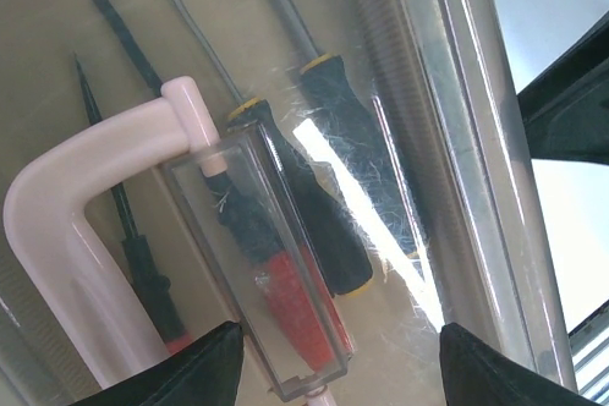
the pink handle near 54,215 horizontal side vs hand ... Left
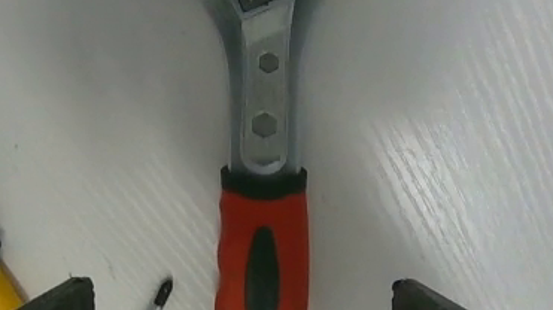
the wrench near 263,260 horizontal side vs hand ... Right
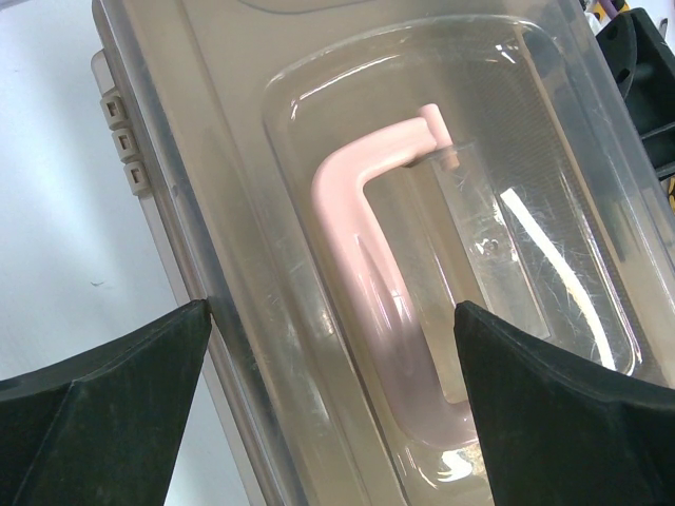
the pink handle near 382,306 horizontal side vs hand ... Right
